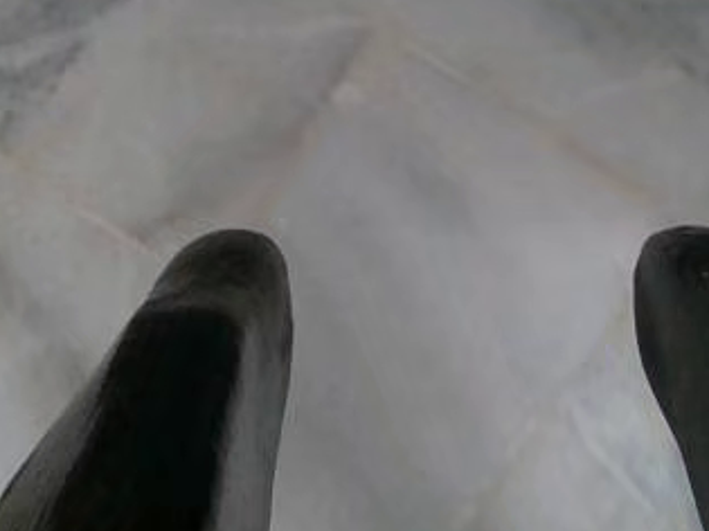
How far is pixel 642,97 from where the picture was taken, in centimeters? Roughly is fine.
68 cm.
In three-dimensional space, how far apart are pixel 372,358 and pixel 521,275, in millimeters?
124 mm.
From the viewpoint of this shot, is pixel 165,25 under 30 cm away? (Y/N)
N.
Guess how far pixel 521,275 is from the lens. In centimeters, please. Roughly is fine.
66 cm.
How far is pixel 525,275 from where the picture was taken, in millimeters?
664 mm.
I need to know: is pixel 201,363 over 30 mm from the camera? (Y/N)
Y.
